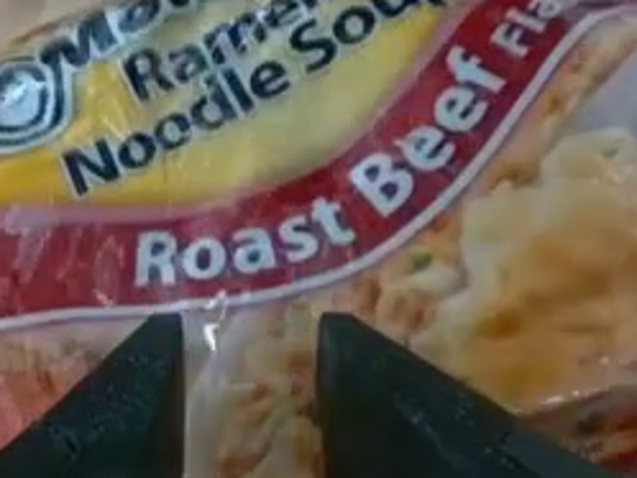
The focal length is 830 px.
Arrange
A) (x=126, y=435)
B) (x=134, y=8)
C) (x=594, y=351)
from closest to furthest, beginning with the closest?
(x=126, y=435) < (x=594, y=351) < (x=134, y=8)

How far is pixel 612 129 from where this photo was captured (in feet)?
0.383

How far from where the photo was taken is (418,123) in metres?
0.121

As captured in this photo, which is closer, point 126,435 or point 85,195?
point 126,435

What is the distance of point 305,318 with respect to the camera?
0.112 meters

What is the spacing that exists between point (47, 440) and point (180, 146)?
6.5cm

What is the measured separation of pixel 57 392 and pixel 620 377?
7.1 cm

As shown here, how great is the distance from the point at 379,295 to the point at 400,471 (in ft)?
0.117

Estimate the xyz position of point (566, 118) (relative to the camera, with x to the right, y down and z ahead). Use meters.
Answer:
(0.033, -0.016, 0.118)

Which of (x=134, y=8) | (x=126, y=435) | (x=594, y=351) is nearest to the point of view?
(x=126, y=435)

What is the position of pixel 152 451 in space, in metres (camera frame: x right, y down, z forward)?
(-0.014, 0.018, 0.070)

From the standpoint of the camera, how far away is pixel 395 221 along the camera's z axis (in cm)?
11.6

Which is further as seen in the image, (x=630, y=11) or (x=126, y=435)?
(x=630, y=11)

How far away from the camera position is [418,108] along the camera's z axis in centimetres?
12.2

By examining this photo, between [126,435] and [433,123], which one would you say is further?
[433,123]

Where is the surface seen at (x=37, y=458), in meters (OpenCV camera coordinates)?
(-0.023, 0.018, 0.065)

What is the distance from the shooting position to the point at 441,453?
7.2cm

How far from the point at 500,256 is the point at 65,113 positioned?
70mm

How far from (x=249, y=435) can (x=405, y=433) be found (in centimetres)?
3.3

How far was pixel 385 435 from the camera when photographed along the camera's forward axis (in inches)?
3.23

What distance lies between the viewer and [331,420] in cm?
9.8

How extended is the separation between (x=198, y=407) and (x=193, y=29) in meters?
0.062

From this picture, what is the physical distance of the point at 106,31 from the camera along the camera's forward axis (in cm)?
13.5
